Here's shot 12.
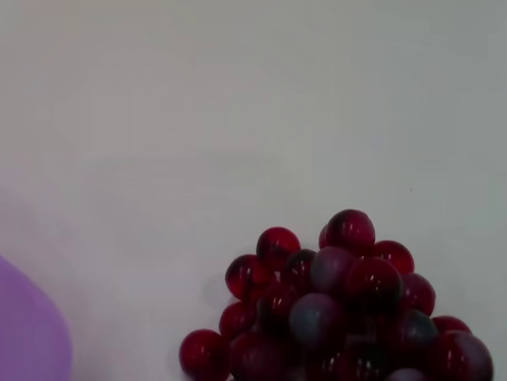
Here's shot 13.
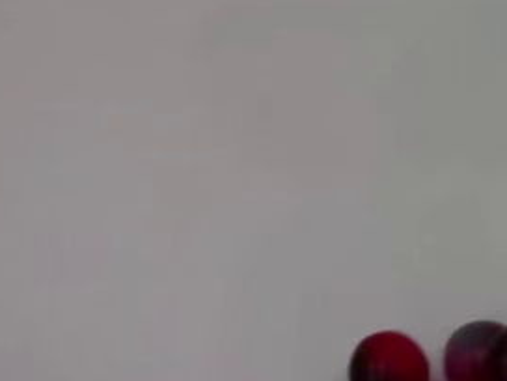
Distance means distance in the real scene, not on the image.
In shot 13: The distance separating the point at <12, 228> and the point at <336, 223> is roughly 4.3 in.
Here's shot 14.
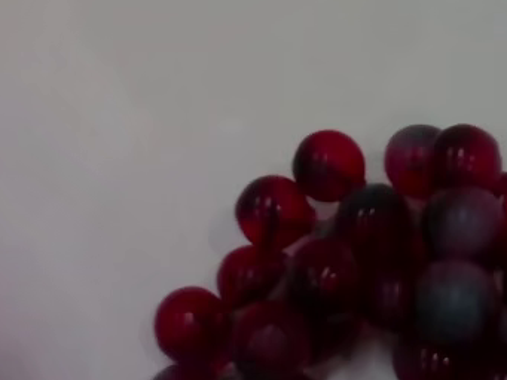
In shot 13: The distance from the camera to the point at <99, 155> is 14.7 in.
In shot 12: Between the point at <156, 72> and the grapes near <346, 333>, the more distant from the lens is the point at <156, 72>.
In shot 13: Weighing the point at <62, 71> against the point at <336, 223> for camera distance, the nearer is the point at <336, 223>.
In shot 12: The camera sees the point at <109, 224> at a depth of 10.9 in.
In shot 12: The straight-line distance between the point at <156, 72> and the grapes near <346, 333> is 8.8 in.
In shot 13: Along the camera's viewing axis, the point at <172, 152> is 14.3 in out.
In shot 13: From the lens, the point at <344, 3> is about 14.5 in away.
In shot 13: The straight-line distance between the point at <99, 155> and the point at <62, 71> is 1.6 in.
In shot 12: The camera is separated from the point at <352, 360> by 6.9 in.
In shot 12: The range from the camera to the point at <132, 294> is 9.8 in.
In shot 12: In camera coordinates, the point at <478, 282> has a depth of 10.1 in.
